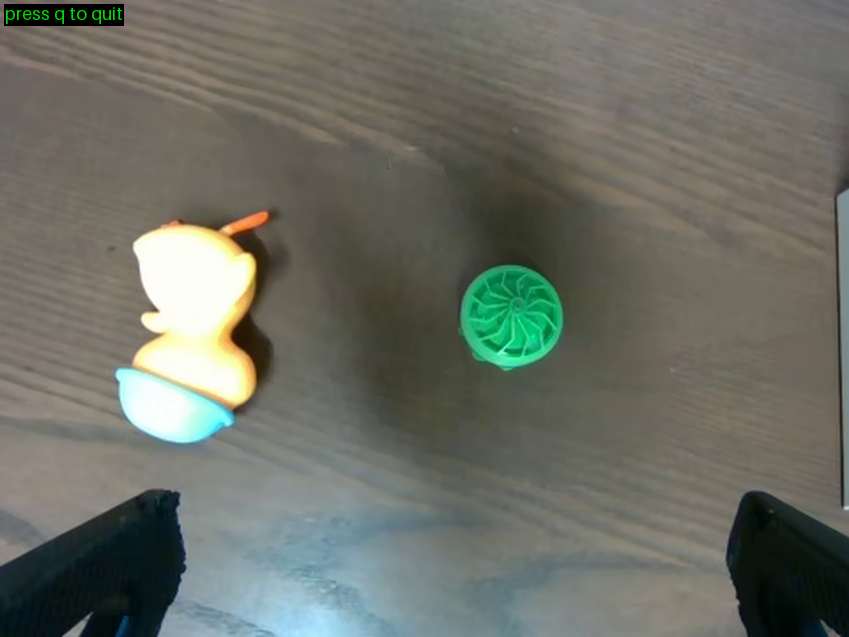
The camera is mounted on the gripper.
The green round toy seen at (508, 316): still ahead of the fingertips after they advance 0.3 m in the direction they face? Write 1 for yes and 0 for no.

0

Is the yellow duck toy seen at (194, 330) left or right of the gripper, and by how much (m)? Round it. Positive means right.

-0.12

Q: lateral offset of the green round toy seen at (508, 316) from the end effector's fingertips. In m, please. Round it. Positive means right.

+0.03

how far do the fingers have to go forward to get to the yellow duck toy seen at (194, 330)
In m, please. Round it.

0.16

